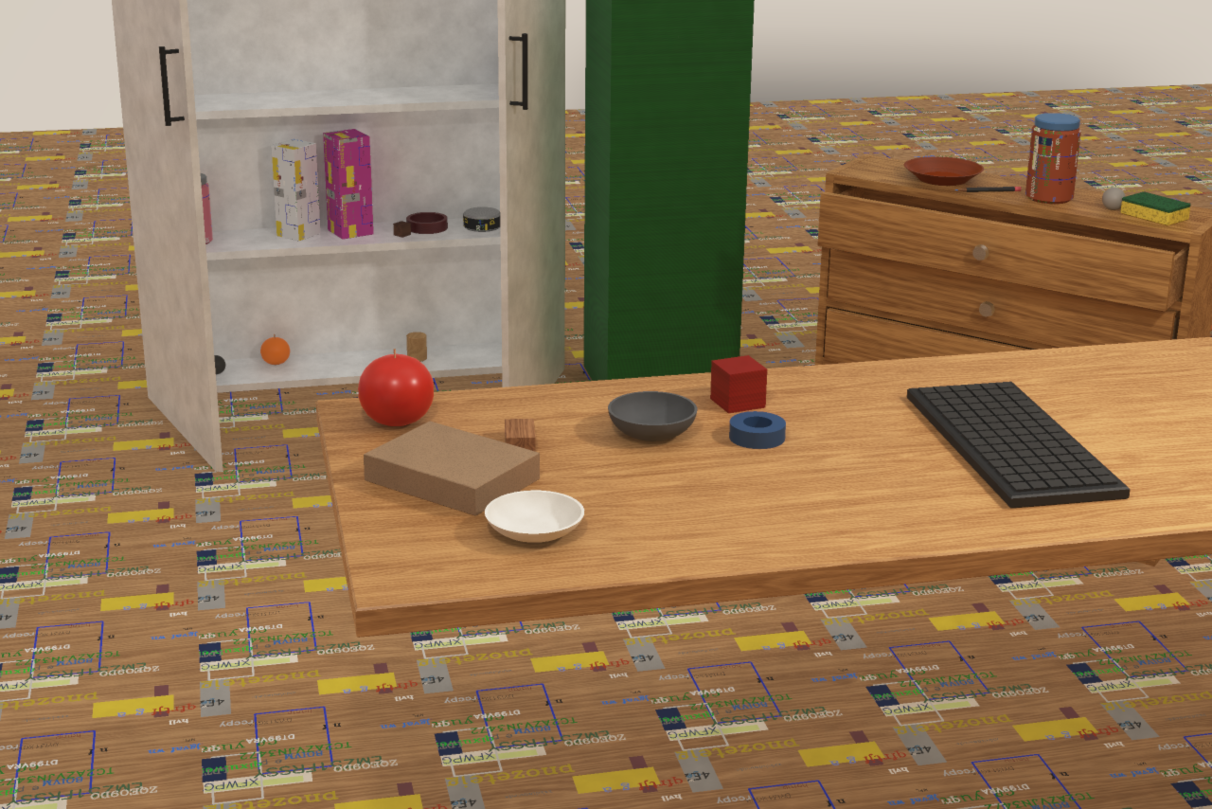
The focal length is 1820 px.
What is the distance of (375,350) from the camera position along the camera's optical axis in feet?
13.757

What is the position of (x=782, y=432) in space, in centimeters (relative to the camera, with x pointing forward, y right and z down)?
(198.2, 19.3, 3.0)

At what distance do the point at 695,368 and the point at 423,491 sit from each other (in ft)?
7.002

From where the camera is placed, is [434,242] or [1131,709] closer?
[1131,709]

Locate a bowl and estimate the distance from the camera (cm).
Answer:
(652, 415), 203.8 cm

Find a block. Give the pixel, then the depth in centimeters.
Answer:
[739,384], 205.7 centimeters

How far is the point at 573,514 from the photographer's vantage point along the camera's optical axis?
1.790m

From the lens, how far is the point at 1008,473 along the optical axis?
1.881m

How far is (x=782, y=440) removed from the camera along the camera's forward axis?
198.7 cm

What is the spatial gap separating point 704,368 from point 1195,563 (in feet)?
3.730

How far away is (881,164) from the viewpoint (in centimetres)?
343.6

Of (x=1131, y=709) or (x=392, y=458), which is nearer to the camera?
(x=392, y=458)

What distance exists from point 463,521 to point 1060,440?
0.656 meters

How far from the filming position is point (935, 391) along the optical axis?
2.089 meters

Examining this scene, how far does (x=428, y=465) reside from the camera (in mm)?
1850

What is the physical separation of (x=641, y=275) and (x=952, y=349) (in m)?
0.767

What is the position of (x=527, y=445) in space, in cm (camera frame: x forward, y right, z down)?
(195.3, -8.4, 4.4)

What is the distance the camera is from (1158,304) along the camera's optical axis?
3035mm

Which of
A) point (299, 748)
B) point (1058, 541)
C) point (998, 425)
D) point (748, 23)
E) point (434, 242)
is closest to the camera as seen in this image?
point (1058, 541)
